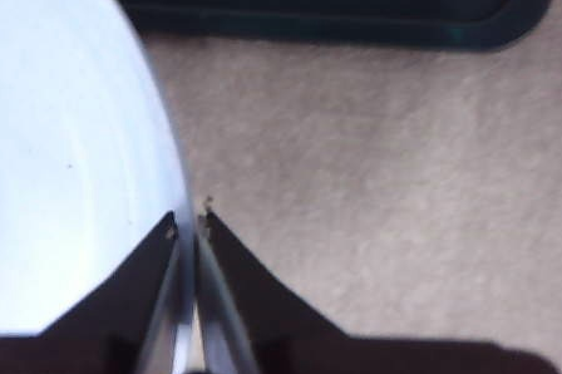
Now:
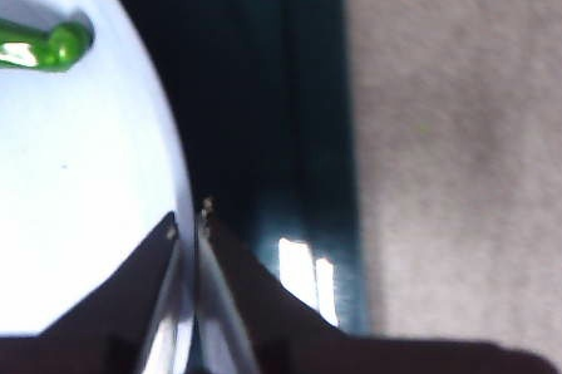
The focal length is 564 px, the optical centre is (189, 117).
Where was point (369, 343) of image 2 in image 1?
on the gripper
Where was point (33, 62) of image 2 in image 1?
out of view
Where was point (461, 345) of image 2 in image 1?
on the gripper
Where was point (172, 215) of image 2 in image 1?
on the gripper
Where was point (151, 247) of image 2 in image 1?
on the gripper
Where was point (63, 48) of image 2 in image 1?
out of view
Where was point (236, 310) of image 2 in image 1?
on the gripper
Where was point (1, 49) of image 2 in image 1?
out of view
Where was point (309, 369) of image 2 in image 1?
on the gripper
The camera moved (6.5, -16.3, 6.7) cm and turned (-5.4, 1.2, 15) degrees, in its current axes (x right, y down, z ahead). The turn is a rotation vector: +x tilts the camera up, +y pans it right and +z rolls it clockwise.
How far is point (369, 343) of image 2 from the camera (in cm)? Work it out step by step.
In image 1: it moves with the camera, so can't triangulate
Depth by eye ≈ 5.8 cm
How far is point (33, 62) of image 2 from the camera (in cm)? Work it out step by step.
In image 1: out of view, so can't triangulate
Depth by eye ≈ 14.4 cm
